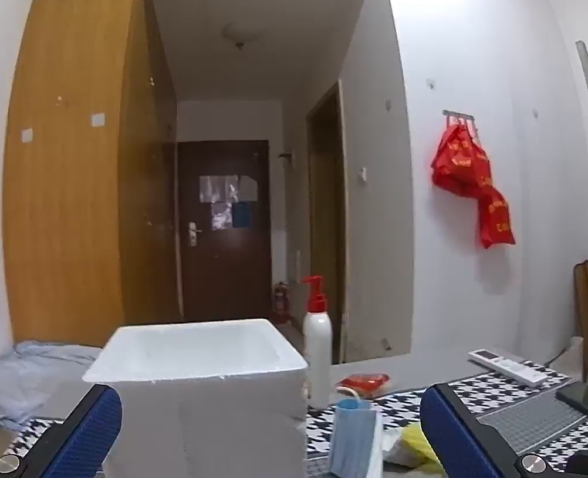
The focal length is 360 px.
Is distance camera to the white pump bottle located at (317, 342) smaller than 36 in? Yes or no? Yes.
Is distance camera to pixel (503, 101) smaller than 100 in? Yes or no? Yes.
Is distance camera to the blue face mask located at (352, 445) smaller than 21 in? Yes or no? Yes.
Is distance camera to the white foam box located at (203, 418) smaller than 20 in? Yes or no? Yes.
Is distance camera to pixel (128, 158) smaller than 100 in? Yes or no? Yes.
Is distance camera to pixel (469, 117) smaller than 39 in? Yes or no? No.
